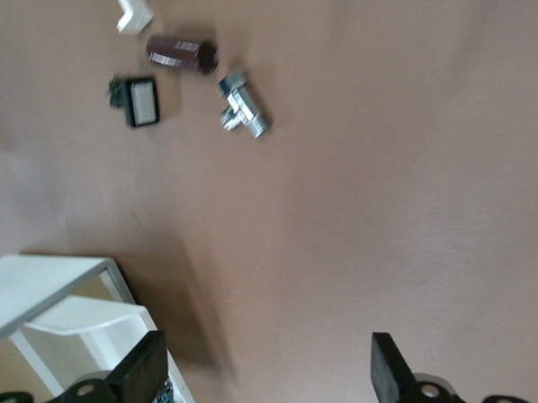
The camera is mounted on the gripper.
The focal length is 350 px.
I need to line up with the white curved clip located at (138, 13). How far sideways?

Left 13.3 centimetres

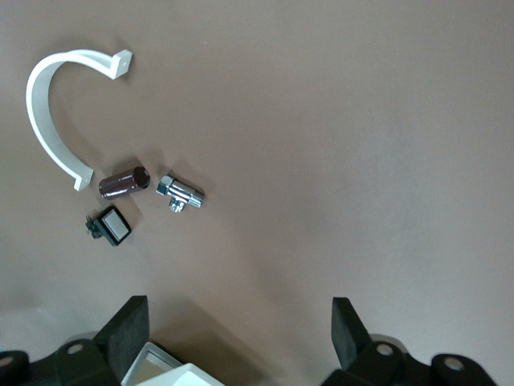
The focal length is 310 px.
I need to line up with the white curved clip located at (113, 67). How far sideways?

Left 14.1 centimetres

